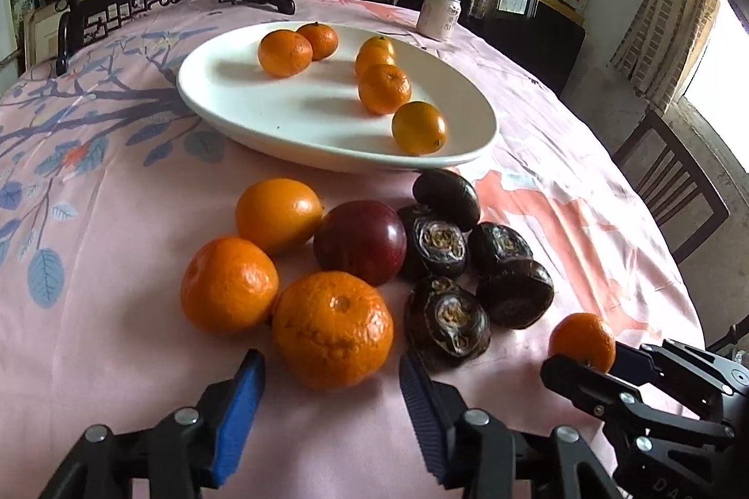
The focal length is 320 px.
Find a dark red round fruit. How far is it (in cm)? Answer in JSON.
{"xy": [362, 240], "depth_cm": 12.9}
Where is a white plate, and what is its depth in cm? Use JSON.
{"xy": [309, 117], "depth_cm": 21.0}
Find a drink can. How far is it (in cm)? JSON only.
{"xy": [440, 9], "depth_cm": 37.1}
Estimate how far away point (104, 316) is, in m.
0.122
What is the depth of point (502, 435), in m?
0.066
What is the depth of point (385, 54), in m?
0.231
